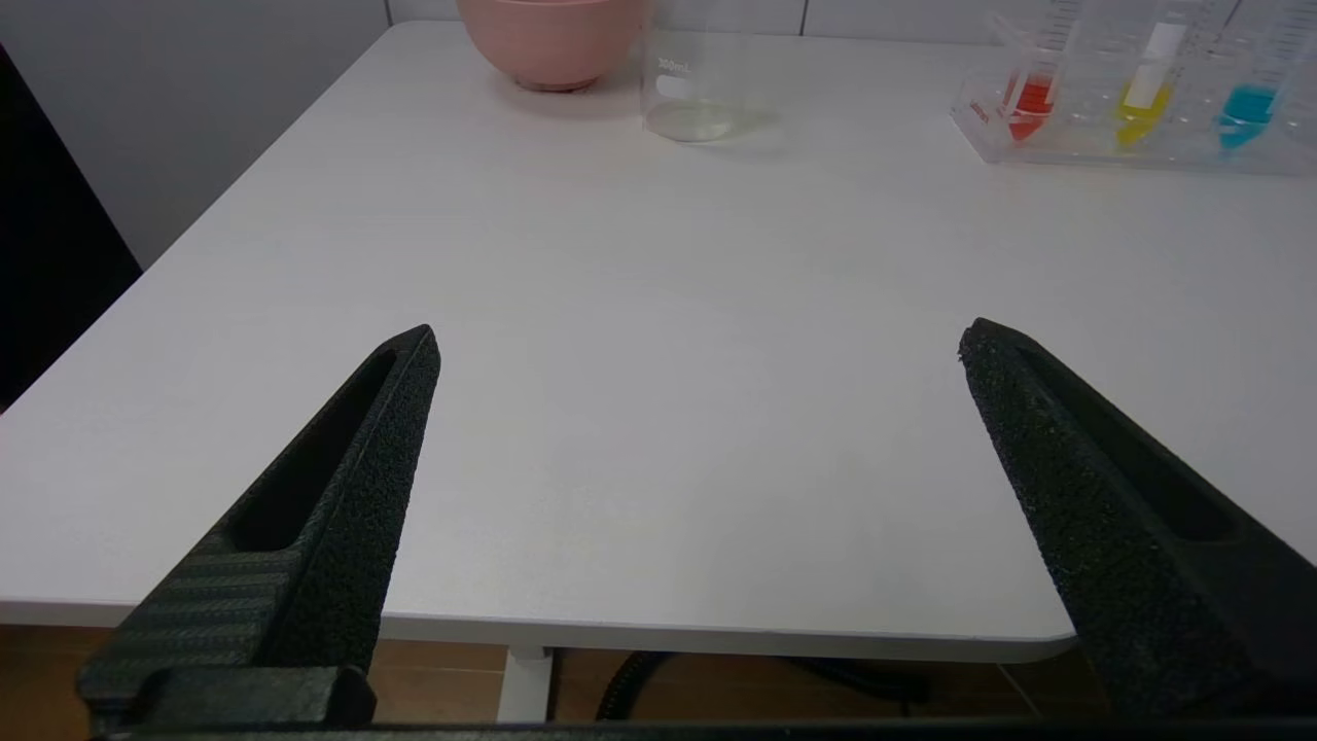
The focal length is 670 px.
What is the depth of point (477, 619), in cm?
21.5
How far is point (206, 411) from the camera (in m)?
0.275
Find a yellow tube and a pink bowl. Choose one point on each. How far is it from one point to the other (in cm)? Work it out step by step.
Yellow tube: at (1144, 90), depth ≈ 46.0 cm
Pink bowl: at (556, 36), depth ≈ 47.4 cm
Offset in the image plane ≈ 41.6 cm
Depth offset = 47.4 − 46.0 = 1.4 cm
Total distance = √(offset in the image plane² + depth offset²) = √(41.6² + 1.4²) = 41.6 cm
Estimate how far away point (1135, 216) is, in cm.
40.7
